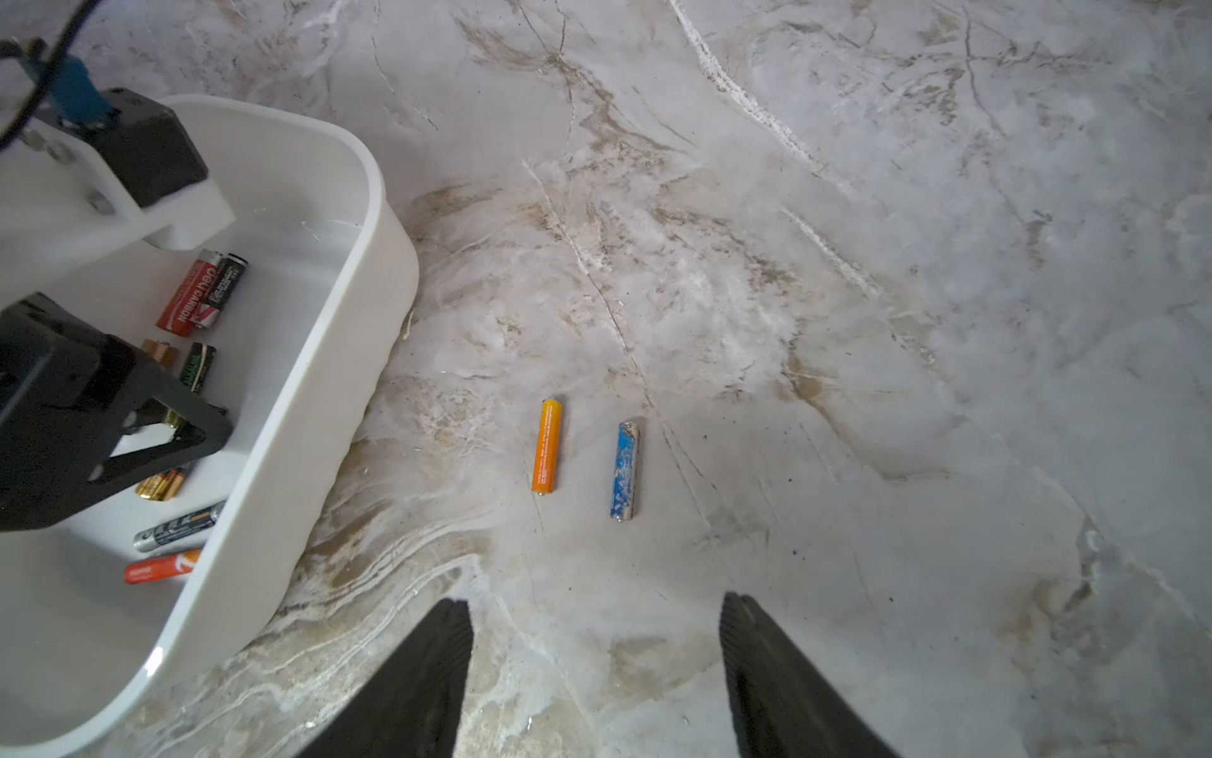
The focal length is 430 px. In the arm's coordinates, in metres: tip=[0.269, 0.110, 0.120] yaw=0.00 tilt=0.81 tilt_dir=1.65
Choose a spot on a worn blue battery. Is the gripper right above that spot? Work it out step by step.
Worn blue battery: pixel (629, 433)
Spot straight below the gripper: (618, 578)
Error right in the image ≈ 0.006 m
Error up in the image ≈ 0.061 m
Image right, in the arm's axes = (cos(yaw), sin(yaw)) = (cos(0.00), sin(0.00)) = (1.000, 0.000)
Image up, in the arm's axes = (-sin(yaw), cos(yaw)) = (0.000, 1.000)
Move = error right * image right + error up * image up = 0.006 * (1.000, 0.000) + 0.061 * (0.000, 1.000) = (0.006, 0.061) m
Goal = tip + move = (0.269, 0.110) + (0.006, 0.061) = (0.275, 0.171) m
Distance to move = sqrt(0.006^2 + 0.061^2) = 0.061 m
Lined up (within 0.02 m)? 0.061 >= 0.02, so no
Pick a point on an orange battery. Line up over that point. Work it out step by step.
Orange battery: pixel (549, 422)
Spot straight below the gripper: (618, 578)
Error right in the image ≈ -0.033 m
Error up in the image ≈ 0.066 m
Image right, in the arm's axes = (cos(yaw), sin(yaw)) = (cos(0.00), sin(0.00)) = (1.000, 0.000)
Image up, in the arm's axes = (-sin(yaw), cos(yaw)) = (0.000, 1.000)
Move = error right * image right + error up * image up = -0.033 * (1.000, 0.000) + 0.066 * (0.000, 1.000) = (-0.033, 0.066) m
Goal = tip + move = (0.269, 0.110) + (-0.033, 0.066) = (0.236, 0.176) m
Distance to move = sqrt((-0.033)^2 + 0.066^2) = 0.074 m
Lined up already (within 0.02 m)? 0.074 >= 0.02, so no
